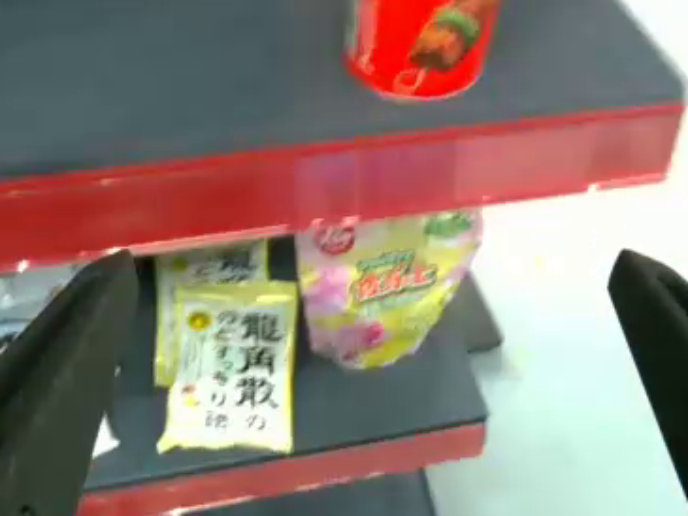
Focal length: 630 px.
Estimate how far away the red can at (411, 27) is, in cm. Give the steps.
Real size ≈ 6.0 cm
Edges: (353, 27), (492, 27)
Apparent size = 492 − 353 = 139 px
Distance from the camera = focal length × real size / apparent size = 630 × 6.0 / 139 = 27.2 cm
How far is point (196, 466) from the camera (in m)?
0.622
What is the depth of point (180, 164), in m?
0.266
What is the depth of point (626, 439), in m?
1.256
